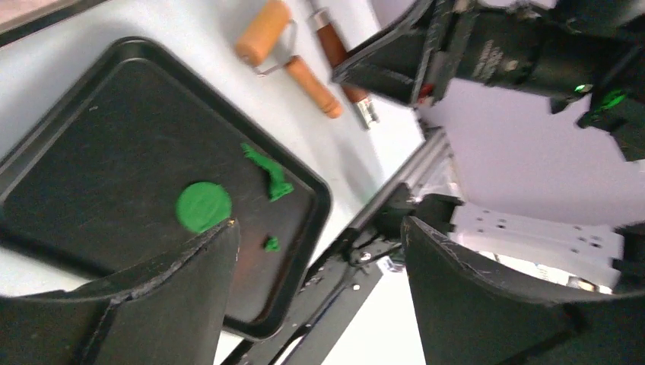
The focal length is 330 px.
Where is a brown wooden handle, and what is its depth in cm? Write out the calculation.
Location: (321, 95)
Opposite edges: (290, 60), (338, 116)
Size in the image = √((338 - 290)² + (116 - 60)²) = 74 px
Real size ≈ 11.5 cm
Depth = focal length · real size / size in the image = 330 · 11.5 / 74 = 51.3 cm
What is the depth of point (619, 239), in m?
0.395
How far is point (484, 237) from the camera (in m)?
0.461
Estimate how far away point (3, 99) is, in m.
0.286
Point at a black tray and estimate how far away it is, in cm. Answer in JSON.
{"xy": [141, 133], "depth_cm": 35.8}
